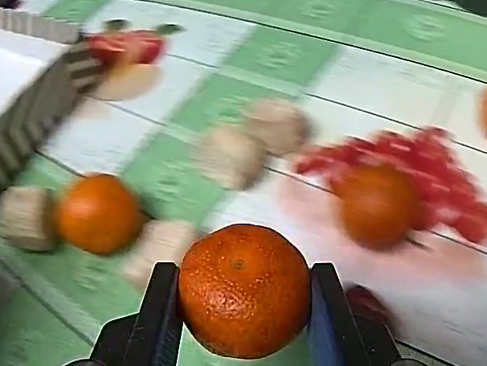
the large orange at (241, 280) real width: 30 mm
